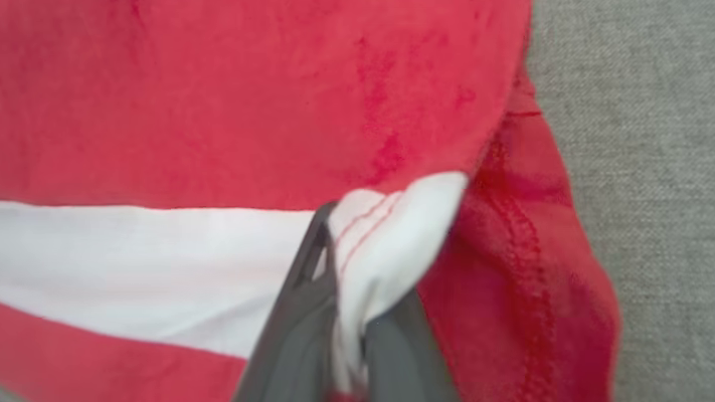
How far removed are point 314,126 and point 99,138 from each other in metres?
0.061

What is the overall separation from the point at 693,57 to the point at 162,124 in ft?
0.452

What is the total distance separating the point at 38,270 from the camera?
14.2cm

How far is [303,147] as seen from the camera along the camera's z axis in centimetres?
12.4

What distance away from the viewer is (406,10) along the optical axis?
0.123 meters

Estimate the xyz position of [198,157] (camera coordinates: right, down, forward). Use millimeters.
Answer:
(-42, -12, 131)

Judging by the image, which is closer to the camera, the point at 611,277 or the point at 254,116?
the point at 611,277

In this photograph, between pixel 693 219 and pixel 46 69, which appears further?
pixel 46 69

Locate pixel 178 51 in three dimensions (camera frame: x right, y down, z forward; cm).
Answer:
(-4.7, -3.9, 12.8)

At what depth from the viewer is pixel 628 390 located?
0.097 meters

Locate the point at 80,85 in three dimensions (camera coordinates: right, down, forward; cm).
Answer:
(-7.5, -3.1, 13.2)

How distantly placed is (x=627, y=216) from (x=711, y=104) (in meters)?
0.036

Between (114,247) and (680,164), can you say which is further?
(114,247)

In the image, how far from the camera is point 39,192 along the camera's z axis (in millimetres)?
139

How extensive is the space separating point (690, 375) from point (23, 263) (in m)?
0.173

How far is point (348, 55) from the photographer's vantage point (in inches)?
4.79

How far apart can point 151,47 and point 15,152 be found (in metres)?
0.050

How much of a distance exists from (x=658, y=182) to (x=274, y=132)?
93mm

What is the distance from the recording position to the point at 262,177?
0.127 meters

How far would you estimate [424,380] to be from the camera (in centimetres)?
6.5

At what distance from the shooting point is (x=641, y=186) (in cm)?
11.2
